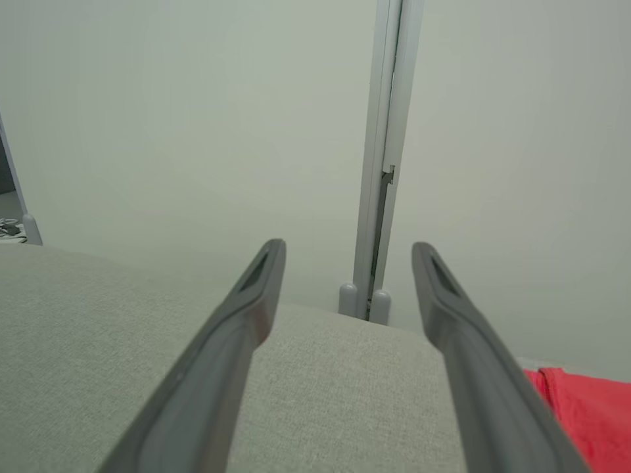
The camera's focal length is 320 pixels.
The camera is separated from the surface at (x=79, y=357) by 0.317 m.
The camera is separated from the surface at (x=513, y=240) by 0.532 m.
The camera is separated from the surface at (x=142, y=123) by 0.740 m.
The camera is separated from the surface at (x=52, y=100) by 0.819 m.
The camera is separated from the surface at (x=10, y=106) by 0.886 m.
